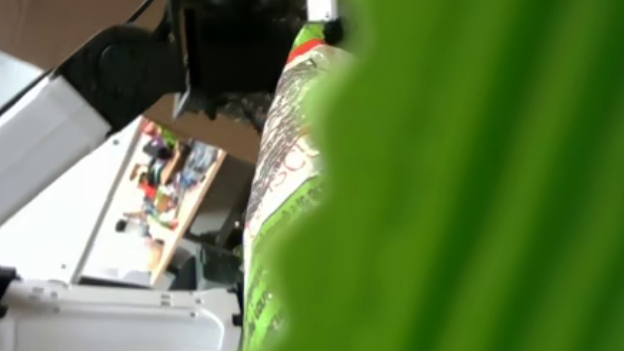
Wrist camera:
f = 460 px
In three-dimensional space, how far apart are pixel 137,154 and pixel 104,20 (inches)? It comes to 61.4 in.
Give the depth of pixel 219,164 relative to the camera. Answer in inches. Close to 83.8 in.
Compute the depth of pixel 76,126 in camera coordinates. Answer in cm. Somewhere near 32.0 cm.
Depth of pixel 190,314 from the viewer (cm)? Pixel 190,314 sits about 39.2 cm away.
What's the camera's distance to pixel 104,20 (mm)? The camera is 890 mm from pixel 104,20.
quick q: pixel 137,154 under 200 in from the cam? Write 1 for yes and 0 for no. 1
